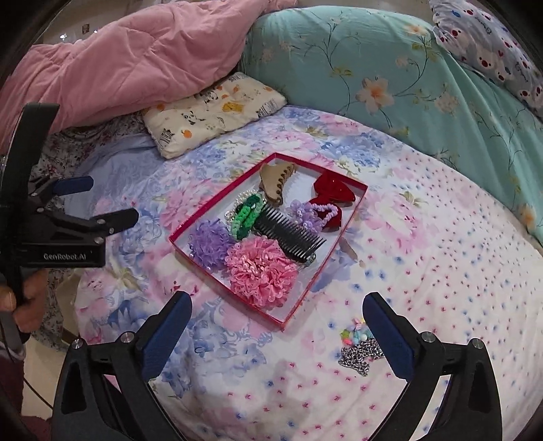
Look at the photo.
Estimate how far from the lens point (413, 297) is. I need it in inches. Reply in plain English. The camera is separated from point (413, 297) by 9.7 inches.
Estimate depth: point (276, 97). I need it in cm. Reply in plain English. Point (276, 97) sits 58.7 centimeters from the camera.
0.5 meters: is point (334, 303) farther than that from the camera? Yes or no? no
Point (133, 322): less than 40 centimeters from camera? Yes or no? yes
